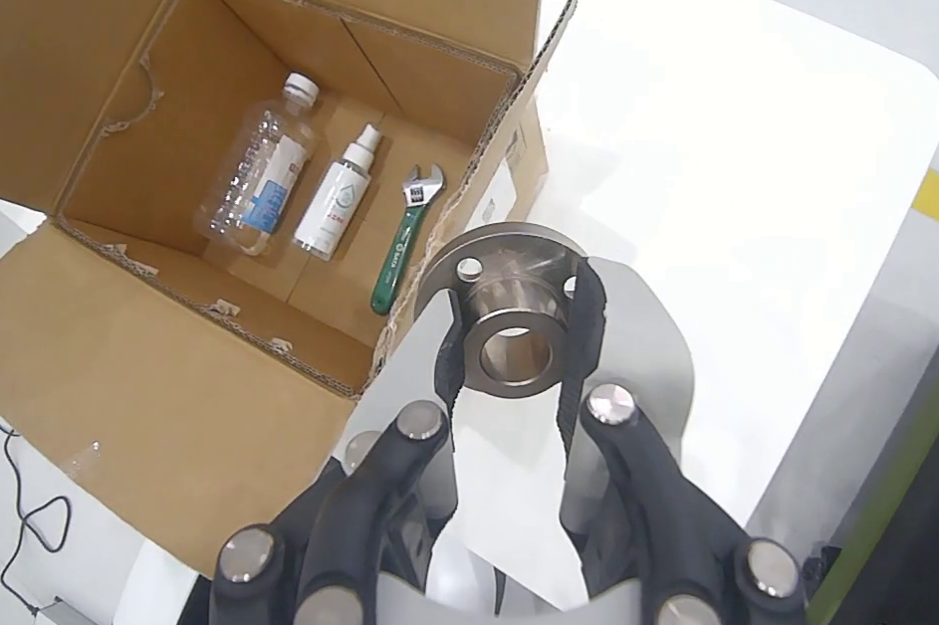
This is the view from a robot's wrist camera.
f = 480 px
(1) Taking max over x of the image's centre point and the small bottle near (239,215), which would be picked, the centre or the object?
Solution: The centre
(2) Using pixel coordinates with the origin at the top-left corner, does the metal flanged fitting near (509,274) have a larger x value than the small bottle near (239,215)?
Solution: Yes
